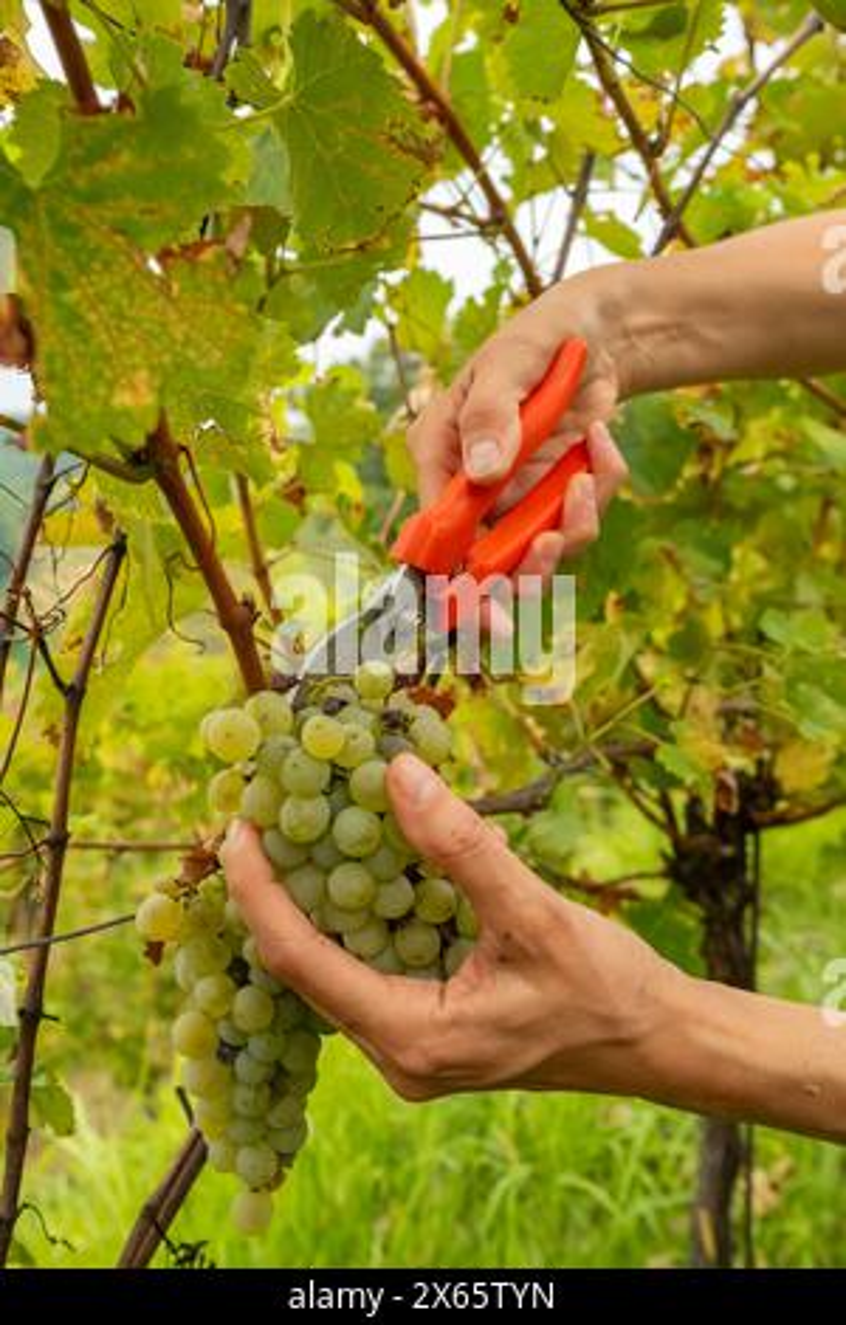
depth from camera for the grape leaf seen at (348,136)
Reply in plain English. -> Approximately 94.2 centimeters.
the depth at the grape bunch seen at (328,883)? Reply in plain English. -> Close to 92.2 centimeters.
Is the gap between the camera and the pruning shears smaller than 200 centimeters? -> Yes
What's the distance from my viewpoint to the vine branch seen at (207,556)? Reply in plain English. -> Close to 90.2 centimeters.
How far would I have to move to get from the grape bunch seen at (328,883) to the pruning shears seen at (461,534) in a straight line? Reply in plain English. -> Roughly 18.4 centimeters.
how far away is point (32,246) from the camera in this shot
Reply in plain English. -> Approximately 76.3 centimeters.
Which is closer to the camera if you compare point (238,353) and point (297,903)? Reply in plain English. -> Point (238,353), it seems.
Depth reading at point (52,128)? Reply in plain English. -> That's 76.2 centimeters.
